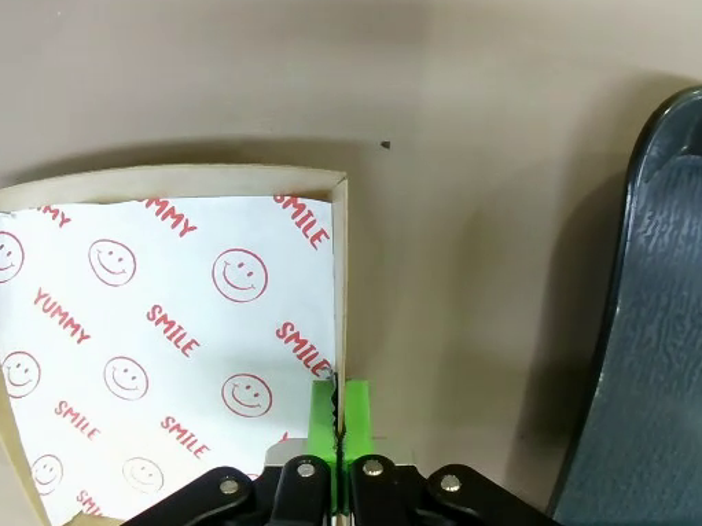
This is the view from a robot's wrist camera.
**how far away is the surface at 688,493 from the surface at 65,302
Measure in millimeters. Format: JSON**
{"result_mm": 260}

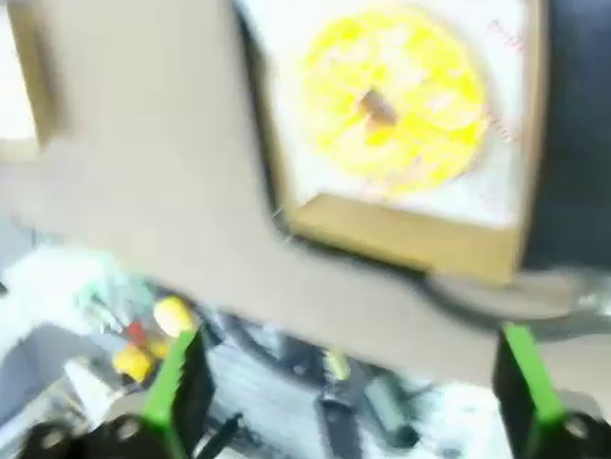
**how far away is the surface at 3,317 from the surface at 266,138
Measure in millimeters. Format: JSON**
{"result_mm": 697}

